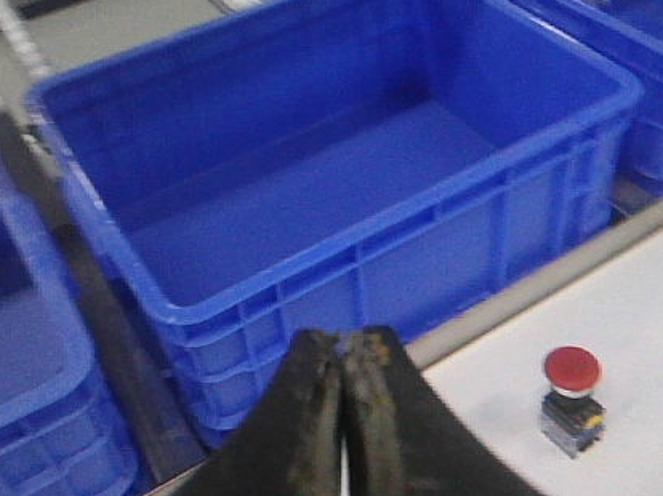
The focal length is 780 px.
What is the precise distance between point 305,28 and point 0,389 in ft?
1.43

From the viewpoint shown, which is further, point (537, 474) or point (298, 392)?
point (537, 474)

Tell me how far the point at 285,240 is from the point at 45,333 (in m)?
0.23

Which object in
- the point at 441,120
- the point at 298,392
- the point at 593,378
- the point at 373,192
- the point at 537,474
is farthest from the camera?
the point at 441,120

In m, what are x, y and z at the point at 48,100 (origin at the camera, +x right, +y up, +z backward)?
(-0.245, 0.129, -0.681)

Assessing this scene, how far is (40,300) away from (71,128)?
0.16m

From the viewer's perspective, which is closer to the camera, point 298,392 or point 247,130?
point 298,392

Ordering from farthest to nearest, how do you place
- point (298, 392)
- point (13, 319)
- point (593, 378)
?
point (13, 319) > point (593, 378) > point (298, 392)

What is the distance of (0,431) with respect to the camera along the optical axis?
46.0 cm

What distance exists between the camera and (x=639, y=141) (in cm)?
72.7

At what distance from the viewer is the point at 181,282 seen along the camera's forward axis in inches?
28.54

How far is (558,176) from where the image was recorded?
0.63 m

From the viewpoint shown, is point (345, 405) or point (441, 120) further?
point (441, 120)

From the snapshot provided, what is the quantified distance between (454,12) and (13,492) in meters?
0.57

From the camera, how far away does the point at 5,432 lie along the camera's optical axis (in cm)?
46.4

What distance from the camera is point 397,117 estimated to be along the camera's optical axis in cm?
86.3

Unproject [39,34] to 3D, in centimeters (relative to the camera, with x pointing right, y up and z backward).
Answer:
(-44.6, 32.7, -119.3)

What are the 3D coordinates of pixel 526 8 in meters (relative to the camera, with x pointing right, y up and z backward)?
(0.190, 0.234, -0.755)

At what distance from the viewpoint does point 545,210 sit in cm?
64.8

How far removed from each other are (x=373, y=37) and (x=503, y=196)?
12.33 inches

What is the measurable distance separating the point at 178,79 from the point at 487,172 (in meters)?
0.33

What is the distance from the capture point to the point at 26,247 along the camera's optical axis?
548 millimetres

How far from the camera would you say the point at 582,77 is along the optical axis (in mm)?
660
